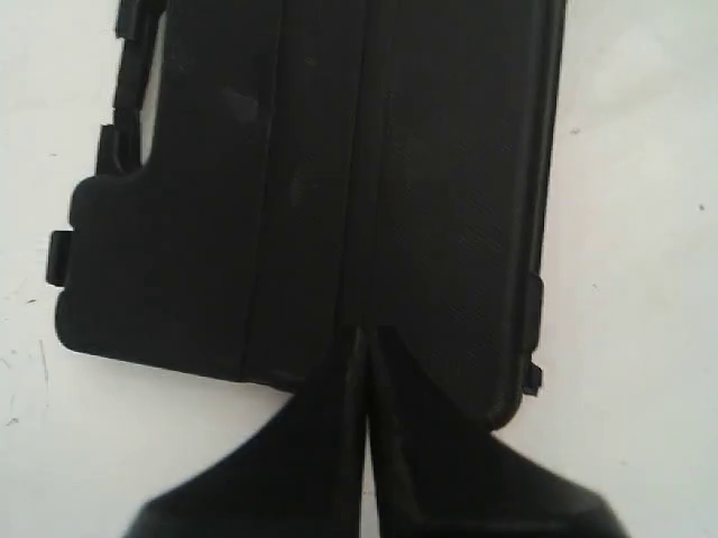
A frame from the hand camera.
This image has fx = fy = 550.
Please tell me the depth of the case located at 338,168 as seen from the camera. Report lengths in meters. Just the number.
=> 0.238
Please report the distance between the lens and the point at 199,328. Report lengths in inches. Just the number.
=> 9.8
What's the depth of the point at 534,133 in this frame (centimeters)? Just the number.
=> 22.1
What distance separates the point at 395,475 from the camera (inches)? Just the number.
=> 2.7
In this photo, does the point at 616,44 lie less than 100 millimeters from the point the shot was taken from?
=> No.
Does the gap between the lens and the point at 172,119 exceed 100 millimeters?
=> Yes.
